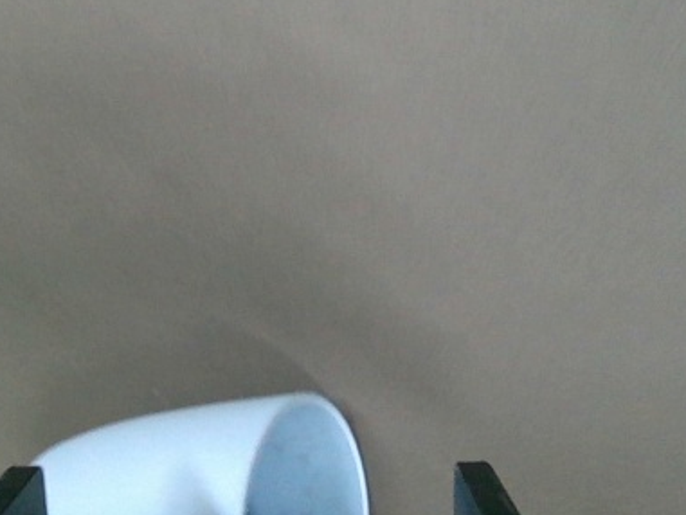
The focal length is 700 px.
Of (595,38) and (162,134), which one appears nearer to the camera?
(595,38)

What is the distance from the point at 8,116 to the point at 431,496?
215 mm

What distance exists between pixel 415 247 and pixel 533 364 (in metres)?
0.052

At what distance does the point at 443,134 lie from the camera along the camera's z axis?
21.9 cm

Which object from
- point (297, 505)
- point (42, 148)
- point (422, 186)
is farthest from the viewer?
point (42, 148)

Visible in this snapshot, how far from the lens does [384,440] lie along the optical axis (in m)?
0.240

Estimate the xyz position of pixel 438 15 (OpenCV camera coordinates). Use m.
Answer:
(0.029, -0.074, 0.214)

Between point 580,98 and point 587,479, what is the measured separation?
11.6 cm

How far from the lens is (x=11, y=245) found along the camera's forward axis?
0.277m

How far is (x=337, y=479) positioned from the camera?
0.243m

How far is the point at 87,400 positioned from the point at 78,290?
1.78 inches

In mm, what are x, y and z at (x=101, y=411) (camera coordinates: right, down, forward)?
(-97, 62, 275)

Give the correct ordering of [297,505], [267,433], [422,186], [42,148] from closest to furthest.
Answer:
[267,433]
[422,186]
[297,505]
[42,148]

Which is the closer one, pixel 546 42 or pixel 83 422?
pixel 546 42

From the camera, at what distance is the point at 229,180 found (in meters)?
0.244

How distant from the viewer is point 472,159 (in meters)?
0.217

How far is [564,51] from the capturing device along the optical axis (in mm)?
205

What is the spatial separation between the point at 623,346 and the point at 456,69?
0.097 metres

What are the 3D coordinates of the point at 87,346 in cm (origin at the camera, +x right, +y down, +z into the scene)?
(-10.2, 3.6, 27.3)

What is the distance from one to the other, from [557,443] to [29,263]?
0.209 meters

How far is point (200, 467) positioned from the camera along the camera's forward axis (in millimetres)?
191

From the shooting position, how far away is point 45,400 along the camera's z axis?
283mm

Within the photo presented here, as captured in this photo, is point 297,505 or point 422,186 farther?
point 297,505
